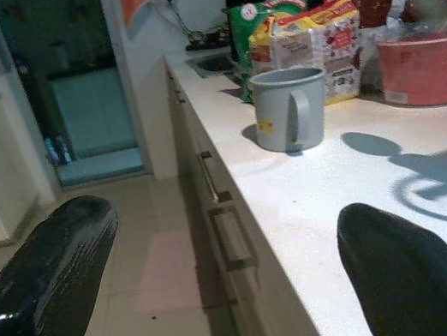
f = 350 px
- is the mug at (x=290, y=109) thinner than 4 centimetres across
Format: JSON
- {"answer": false}
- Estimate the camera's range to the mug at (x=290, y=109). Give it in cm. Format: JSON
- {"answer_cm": 36.8}
